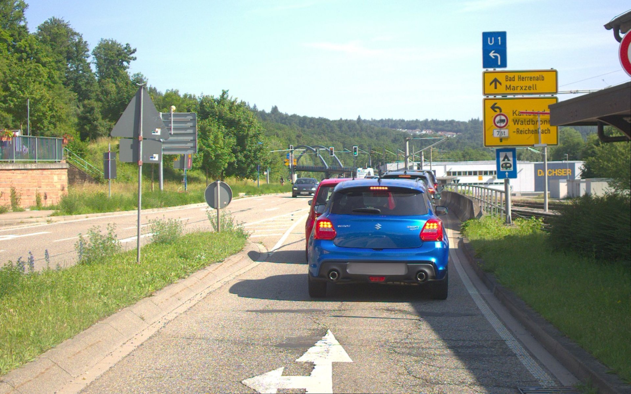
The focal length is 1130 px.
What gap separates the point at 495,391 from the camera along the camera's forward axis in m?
7.88

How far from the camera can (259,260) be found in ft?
63.0

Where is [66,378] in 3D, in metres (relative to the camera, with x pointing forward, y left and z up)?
(8.01, 1.75, -1.31)

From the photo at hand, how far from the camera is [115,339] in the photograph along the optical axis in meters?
9.74

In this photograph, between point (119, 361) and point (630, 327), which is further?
point (630, 327)

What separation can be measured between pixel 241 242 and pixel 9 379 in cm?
1306

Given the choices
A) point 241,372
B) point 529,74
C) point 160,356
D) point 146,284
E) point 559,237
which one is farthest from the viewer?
point 529,74

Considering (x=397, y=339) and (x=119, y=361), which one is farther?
(x=397, y=339)

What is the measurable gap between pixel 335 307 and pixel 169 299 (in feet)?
6.21

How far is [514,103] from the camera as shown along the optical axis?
27134mm

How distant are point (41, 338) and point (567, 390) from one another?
402 cm

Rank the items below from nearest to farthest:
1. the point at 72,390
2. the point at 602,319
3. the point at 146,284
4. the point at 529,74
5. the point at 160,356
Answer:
the point at 72,390 < the point at 160,356 < the point at 602,319 < the point at 146,284 < the point at 529,74

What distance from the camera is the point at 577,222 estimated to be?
1841cm

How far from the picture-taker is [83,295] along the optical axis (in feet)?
37.8

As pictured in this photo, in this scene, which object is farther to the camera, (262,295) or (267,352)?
(262,295)

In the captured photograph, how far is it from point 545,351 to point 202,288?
5.78 meters

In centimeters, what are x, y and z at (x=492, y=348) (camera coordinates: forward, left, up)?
(984, -157, -135)

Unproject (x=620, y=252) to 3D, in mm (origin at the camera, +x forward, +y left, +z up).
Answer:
(16795, -4589, -890)

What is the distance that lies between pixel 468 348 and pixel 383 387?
2.09m

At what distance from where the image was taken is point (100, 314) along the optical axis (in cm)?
1035

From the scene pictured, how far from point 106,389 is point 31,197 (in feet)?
110

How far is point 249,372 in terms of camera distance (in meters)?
8.45

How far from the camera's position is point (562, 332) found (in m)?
9.97
